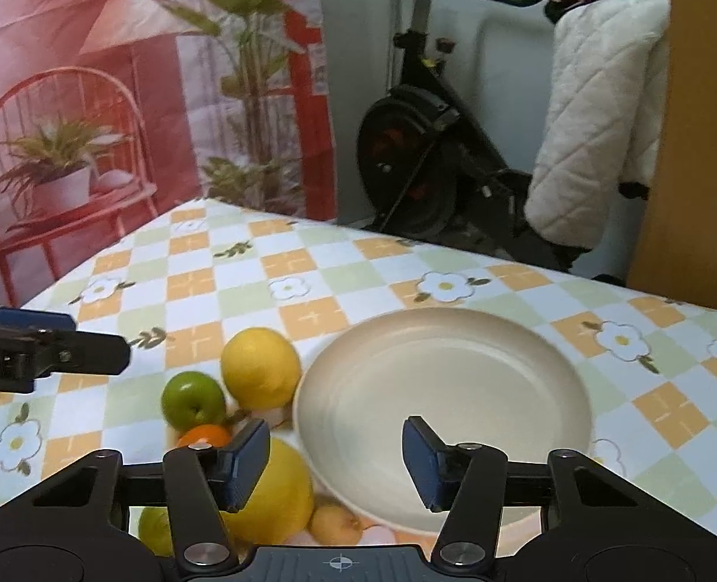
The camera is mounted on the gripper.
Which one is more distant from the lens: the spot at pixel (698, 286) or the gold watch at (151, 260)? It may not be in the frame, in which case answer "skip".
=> skip
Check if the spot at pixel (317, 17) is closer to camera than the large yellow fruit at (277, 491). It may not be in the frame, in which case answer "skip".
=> No.
